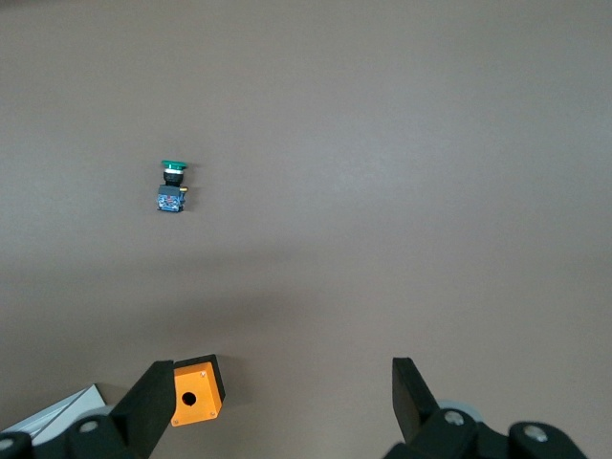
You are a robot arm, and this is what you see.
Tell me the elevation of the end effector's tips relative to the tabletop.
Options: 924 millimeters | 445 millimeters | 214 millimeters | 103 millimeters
445 millimeters
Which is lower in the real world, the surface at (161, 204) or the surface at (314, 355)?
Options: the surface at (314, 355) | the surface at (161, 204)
the surface at (314, 355)
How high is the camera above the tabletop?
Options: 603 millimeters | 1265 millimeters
603 millimeters
